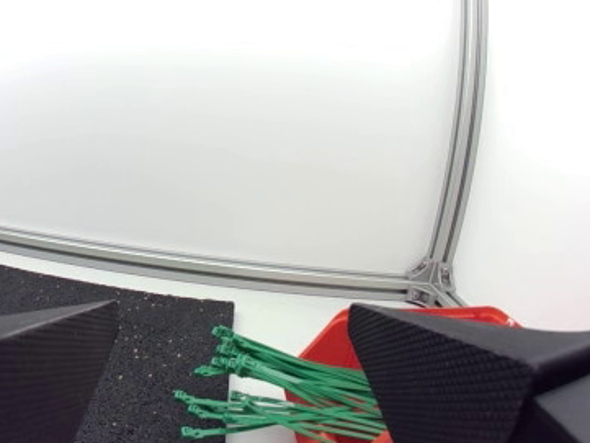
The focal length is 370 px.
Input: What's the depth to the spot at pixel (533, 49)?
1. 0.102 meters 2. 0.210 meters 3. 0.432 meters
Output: 3
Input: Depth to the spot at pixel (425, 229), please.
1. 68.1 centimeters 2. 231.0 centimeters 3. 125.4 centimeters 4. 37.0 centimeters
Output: 1
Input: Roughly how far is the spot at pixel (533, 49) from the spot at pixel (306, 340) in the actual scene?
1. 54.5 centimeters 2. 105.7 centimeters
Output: 1
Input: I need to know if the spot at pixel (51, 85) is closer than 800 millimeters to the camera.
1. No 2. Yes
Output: 2
